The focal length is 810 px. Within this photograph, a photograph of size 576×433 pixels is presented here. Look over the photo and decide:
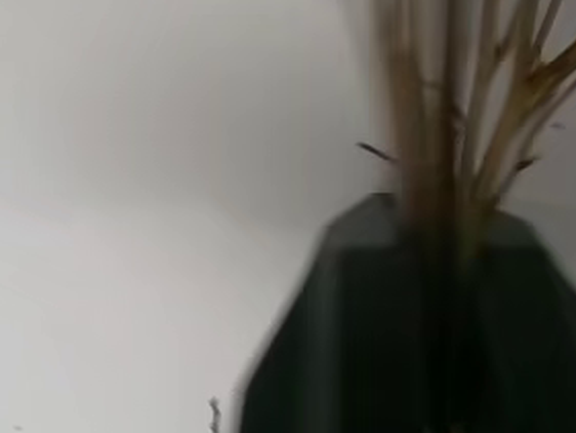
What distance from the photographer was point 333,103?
0.104 meters

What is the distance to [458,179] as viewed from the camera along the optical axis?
0.087m

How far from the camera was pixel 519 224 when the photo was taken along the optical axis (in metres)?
0.082

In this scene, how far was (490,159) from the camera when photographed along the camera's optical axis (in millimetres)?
88

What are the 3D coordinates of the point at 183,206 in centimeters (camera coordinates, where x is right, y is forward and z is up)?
(-1.4, 11.1, 0.1)

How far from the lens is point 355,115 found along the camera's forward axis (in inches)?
4.10

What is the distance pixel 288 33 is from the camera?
0.103m

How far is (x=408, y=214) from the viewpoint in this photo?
0.286 feet

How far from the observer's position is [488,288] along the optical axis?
76mm

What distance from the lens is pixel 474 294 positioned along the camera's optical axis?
7.6 cm
